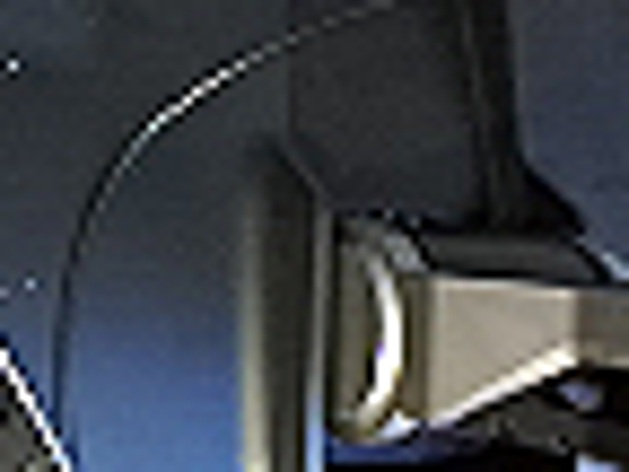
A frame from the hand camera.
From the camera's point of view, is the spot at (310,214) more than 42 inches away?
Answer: No
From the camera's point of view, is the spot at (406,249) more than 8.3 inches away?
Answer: Yes
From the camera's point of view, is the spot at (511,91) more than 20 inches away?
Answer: Yes
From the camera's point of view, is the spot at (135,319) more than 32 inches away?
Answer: No
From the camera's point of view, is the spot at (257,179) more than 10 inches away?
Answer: Yes
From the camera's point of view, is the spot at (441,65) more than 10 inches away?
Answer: Yes
